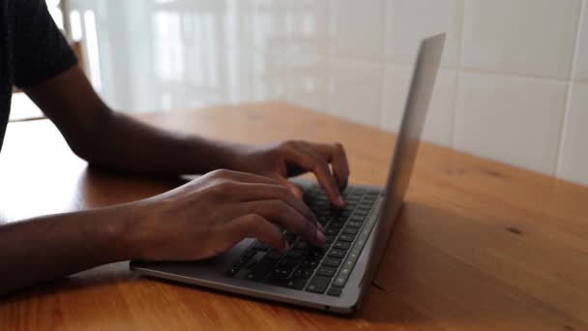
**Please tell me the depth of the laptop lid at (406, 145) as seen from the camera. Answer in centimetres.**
61.6

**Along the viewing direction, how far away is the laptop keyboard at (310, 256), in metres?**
0.651

